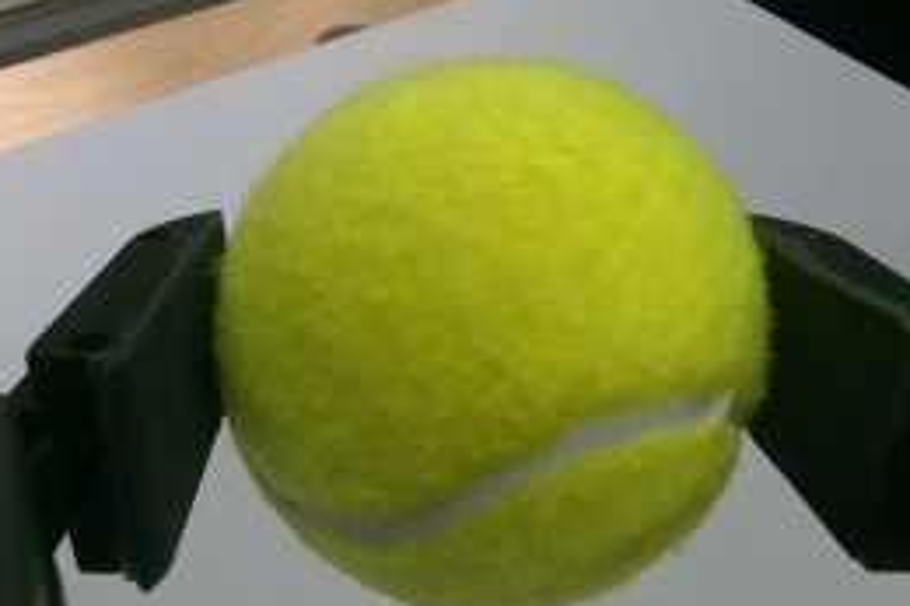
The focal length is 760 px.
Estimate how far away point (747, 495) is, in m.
0.278
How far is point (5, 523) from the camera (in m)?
0.061
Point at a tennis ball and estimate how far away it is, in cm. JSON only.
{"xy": [488, 338], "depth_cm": 7.6}
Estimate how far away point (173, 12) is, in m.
1.725
